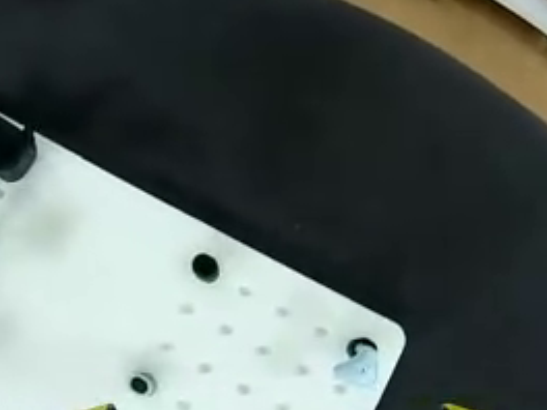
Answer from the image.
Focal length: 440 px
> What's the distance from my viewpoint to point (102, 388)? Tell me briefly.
Around 176mm.
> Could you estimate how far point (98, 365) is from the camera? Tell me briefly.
179mm from the camera.
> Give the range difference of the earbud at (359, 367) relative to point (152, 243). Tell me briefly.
Just about -42mm.
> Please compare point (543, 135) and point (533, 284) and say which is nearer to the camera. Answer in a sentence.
Point (533, 284) is closer to the camera.
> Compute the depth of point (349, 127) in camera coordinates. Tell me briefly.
241mm or so.
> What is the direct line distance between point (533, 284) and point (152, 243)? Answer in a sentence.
It comes to 207mm.
